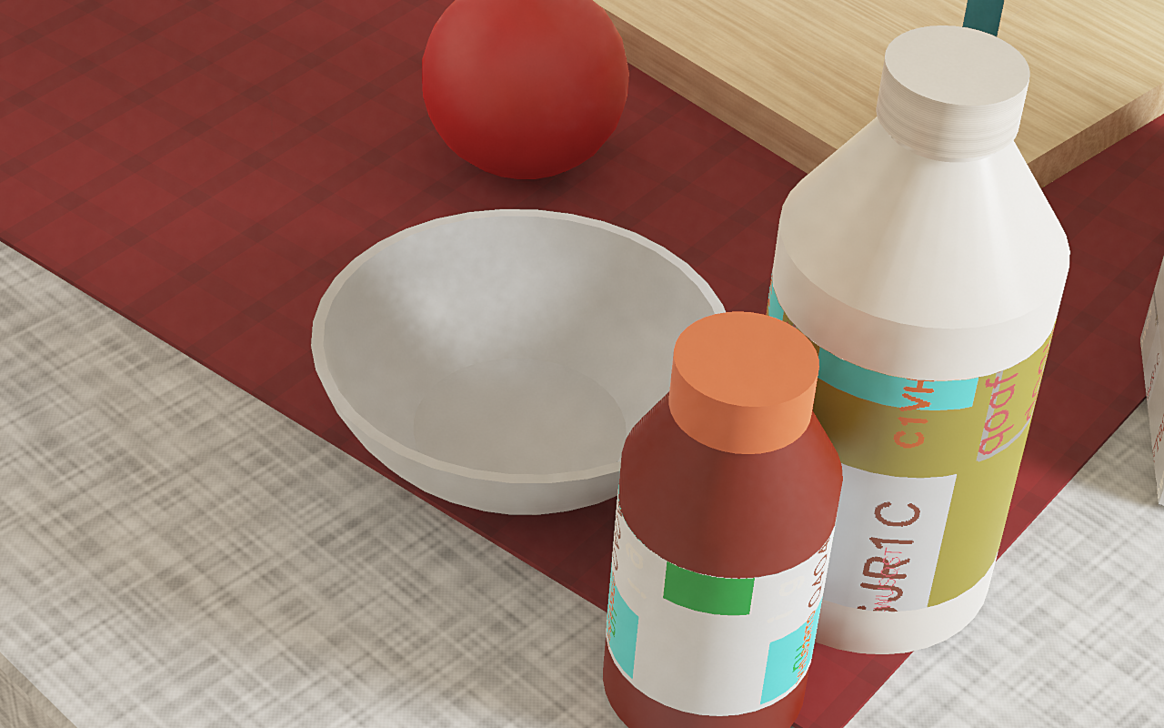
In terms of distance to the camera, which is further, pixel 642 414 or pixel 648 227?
pixel 648 227

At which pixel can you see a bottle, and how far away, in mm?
(923, 333), 460 mm

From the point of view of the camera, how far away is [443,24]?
2.100ft

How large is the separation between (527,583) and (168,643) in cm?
8.8

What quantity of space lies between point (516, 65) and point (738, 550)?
215 mm

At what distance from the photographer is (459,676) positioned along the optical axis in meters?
0.52

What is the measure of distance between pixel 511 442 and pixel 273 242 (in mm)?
111

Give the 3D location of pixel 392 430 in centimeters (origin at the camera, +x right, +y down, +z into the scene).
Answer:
(-4.9, 1.7, 56.3)

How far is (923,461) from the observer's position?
0.48m

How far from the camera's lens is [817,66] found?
2.272 ft

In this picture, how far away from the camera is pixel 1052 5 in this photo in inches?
28.67

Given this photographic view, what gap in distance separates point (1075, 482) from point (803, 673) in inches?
4.68

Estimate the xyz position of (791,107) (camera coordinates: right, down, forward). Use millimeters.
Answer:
(64, -79, 674)

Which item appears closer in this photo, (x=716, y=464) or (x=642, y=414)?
(x=716, y=464)

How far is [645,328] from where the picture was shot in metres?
0.58

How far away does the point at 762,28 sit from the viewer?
2.322ft

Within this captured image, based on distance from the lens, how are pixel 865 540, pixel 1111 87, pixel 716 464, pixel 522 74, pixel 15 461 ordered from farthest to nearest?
pixel 1111 87, pixel 522 74, pixel 15 461, pixel 865 540, pixel 716 464

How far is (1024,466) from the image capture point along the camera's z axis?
0.58 metres
